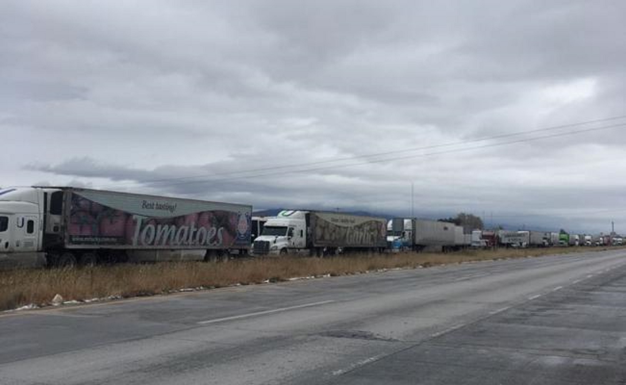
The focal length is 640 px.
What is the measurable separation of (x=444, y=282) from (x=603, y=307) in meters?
9.19

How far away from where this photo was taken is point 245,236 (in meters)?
37.4

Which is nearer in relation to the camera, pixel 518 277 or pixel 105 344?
pixel 105 344

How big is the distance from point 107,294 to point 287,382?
36.2 ft

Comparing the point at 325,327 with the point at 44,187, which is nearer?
the point at 325,327

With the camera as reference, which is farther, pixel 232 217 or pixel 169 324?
pixel 232 217

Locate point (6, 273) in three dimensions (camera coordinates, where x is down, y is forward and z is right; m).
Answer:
(2.53, 20.14, -9.62)

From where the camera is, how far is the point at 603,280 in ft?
87.2

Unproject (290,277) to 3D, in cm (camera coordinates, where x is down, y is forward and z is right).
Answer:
(349, 2636, -92)

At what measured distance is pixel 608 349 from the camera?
970cm

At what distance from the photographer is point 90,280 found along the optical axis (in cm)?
1830

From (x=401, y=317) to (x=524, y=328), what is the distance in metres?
2.41

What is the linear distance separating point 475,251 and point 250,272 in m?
48.7

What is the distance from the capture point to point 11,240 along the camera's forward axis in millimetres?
23312

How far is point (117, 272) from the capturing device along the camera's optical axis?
21.6m

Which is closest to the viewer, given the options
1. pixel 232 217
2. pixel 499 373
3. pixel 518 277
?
pixel 499 373

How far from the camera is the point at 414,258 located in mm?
45750

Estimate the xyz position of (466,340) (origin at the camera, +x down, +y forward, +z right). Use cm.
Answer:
(234, 1016, 244)

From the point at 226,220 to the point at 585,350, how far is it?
27.6 metres

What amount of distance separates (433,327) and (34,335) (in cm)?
672

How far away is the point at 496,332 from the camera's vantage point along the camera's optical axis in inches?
437

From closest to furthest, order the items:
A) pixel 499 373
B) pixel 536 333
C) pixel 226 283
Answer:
pixel 499 373, pixel 536 333, pixel 226 283

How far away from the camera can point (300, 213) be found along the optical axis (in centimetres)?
4412
